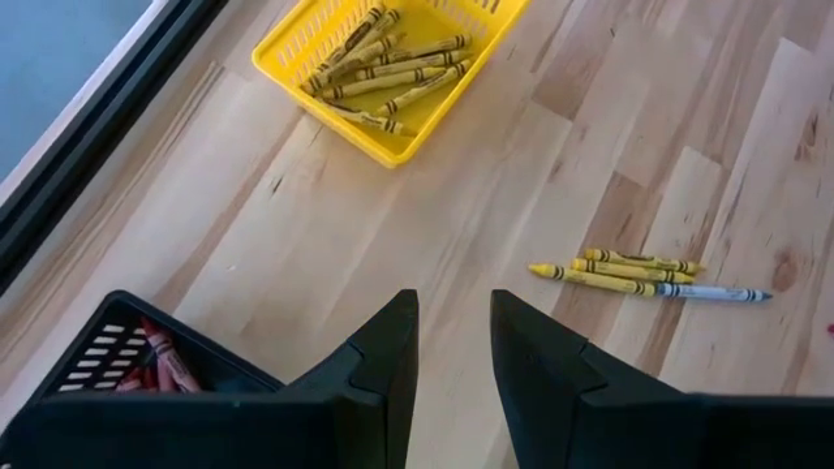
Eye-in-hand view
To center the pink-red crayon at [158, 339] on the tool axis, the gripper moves 16 cm left and 8 cm down.
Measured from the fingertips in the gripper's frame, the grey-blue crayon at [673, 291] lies 17 cm right, 8 cm down and 17 cm forward.
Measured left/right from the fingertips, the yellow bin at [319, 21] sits 8 cm left.
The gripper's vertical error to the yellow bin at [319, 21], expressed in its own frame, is 10 cm up.
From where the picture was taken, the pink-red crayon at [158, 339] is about 24 cm away.
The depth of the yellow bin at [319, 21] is 28 cm.
